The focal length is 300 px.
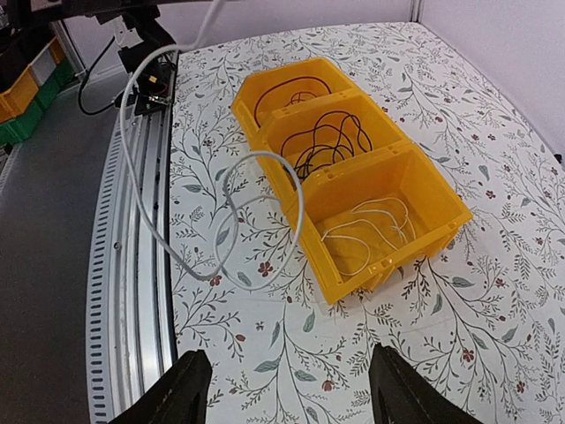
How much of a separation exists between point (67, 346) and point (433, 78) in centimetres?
81.1

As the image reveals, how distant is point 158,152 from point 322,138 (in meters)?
0.280

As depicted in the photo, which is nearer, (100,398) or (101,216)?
(100,398)

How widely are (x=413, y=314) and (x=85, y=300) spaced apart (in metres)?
0.424

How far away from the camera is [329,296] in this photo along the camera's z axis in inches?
11.68

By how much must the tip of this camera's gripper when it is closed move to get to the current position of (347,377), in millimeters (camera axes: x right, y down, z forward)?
(66, 124, 185)

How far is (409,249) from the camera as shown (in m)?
0.271

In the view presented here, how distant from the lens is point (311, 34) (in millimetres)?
689

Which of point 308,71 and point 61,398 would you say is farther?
point 308,71

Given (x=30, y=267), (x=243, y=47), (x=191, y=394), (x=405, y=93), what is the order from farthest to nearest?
(x=243, y=47) → (x=405, y=93) → (x=30, y=267) → (x=191, y=394)

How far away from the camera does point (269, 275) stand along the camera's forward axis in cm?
35.0

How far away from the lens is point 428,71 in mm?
567

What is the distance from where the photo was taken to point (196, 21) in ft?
2.254

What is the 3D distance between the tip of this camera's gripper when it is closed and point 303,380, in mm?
227

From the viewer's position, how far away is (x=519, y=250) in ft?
1.085

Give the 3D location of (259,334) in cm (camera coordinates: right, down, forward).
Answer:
(-2.7, 13.7, 31.3)

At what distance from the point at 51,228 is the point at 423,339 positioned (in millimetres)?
582

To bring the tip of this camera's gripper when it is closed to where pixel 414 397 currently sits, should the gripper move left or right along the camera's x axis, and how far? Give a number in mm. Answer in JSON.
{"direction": "right", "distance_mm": 32}

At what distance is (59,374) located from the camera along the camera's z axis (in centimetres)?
28.4

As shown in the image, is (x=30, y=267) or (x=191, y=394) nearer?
(x=191, y=394)

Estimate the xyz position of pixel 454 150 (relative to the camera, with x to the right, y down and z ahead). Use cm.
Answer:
(28.1, -9.8, 43.6)

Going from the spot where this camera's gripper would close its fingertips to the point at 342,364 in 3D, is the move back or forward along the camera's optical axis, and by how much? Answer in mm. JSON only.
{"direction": "forward", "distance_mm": 194}

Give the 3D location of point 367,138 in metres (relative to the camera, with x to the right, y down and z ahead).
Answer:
(0.126, -0.107, 0.432)

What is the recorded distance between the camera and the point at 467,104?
0.501 meters

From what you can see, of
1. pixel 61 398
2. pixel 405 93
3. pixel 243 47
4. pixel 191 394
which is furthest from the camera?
pixel 243 47

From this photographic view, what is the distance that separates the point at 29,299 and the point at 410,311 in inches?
21.60

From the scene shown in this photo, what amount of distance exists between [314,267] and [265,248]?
0.078 m
